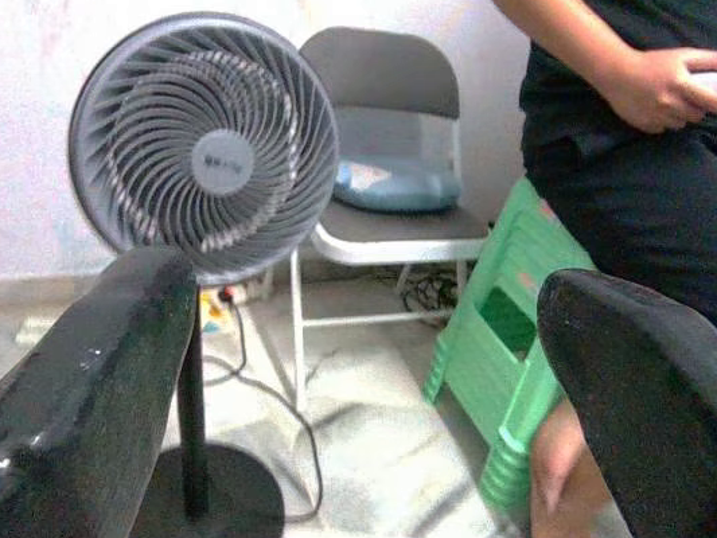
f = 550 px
Is the separation between the point at (398, 435) and the camera under 2 m? Return a boolean.
true
Is the separation between the point at (624, 34) and the camera under 1 m? Return a boolean.
true
Is the separation between the point at (113, 124) and the camera under 0.2 m? Return a boolean.
false
Is the separation between the point at (328, 533) and the camera under 2 m? Return a boolean.
true
Is the separation between the point at (626, 14) and the camera under 0.94 m? Return a boolean.
true
Is the separation between the point at (536, 268) and the camera under 0.59 m? Return a boolean.
false
